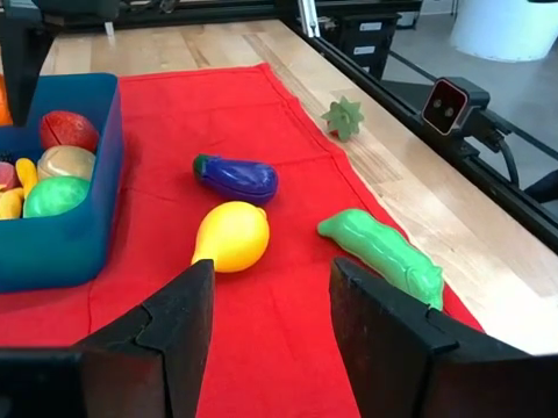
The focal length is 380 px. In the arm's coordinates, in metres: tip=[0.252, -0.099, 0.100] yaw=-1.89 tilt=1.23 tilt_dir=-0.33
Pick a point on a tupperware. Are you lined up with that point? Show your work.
Tupperware: at (38, 251)
Going straight down, the gripper lands: below the picture
Offset right in the picture ≈ -0.121 m
Offset up in the picture ≈ 0.075 m
Picture right, in the arm's axes = (cos(yaw), sin(yaw)) = (cos(-1.89), sin(-1.89)) = (-0.314, -0.949)
Picture up, in the arm's axes = (-sin(yaw), cos(yaw)) = (0.949, -0.314)
Move = offset right × picture right + offset up × picture up = -0.121 × (-0.314, -0.949) + 0.075 × (0.949, -0.314) = (0.109, 0.091) m
Goal = tip + move = (0.252, -0.099) + (0.109, 0.091) = (0.361, -0.008) m
Length of the move = √(0.109² + 0.091²) = 0.142 m
Lined up (within 0.02 m)? 0.142 ≥ 0.02, so no
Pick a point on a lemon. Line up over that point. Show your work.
Lemon: at (233, 236)
Going straight down, the gripper lands: below the picture
Offset right in the picture ≈ -0.012 m
Offset up in the picture ≈ 0.092 m
Picture right, in the arm's axes = (cos(yaw), sin(yaw)) = (cos(-1.89), sin(-1.89)) = (-0.314, -0.949)
Picture up, in the arm's axes = (-sin(yaw), cos(yaw)) = (0.949, -0.314)
Move = offset right × picture right + offset up × picture up = -0.012 × (-0.314, -0.949) + 0.092 × (0.949, -0.314) = (0.091, -0.018) m
Goal = tip + move = (0.252, -0.099) + (0.091, -0.018) = (0.343, -0.117) m
Length of the move = √(0.091² + (-0.018)²) = 0.093 m
Already lined up (within 0.02 m)? 0.093 ≥ 0.02, so no
